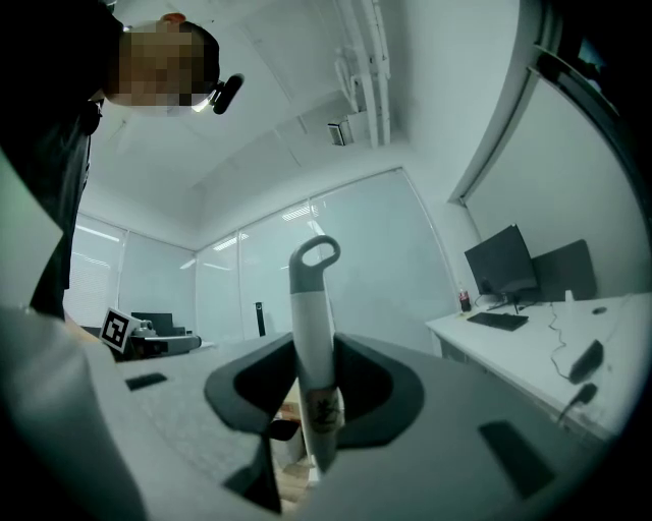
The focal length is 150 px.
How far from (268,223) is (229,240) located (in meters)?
0.70

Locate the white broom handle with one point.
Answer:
(310, 304)

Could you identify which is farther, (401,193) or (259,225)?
(259,225)

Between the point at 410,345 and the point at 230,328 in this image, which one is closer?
the point at 410,345

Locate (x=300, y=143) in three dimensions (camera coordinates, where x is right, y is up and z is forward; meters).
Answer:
(-0.354, 1.747, 1.968)

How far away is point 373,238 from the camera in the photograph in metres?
1.41

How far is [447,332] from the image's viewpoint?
2.421ft

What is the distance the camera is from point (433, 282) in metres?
1.16

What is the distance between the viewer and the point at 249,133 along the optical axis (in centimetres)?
172.6

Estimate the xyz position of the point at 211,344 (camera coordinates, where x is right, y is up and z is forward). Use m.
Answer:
(-1.544, -1.157, 1.685)

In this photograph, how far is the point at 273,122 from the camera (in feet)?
5.45

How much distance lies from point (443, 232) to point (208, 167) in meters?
3.43

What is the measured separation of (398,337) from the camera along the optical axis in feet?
3.83

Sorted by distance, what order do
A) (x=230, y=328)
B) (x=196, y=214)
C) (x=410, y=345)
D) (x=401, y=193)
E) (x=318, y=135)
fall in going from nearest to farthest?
(x=410, y=345) < (x=401, y=193) < (x=230, y=328) < (x=318, y=135) < (x=196, y=214)

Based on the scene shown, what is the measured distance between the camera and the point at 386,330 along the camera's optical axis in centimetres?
121.6

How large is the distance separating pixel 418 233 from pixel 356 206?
2.202 feet

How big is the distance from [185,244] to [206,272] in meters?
0.65

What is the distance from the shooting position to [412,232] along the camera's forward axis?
1.30 metres
